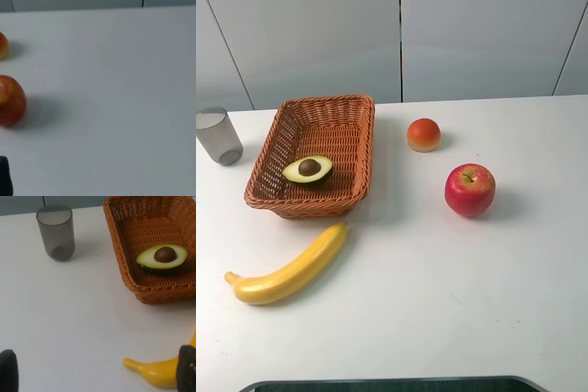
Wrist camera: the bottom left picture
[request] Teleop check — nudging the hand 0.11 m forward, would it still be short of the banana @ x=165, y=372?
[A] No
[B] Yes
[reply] B
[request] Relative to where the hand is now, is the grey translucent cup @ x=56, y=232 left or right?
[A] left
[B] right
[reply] A
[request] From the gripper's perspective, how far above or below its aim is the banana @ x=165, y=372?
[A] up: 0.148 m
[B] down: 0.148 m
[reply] B
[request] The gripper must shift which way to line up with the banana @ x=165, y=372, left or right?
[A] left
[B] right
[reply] B
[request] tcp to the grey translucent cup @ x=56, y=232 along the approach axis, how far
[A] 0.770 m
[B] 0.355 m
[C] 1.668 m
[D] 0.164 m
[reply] B
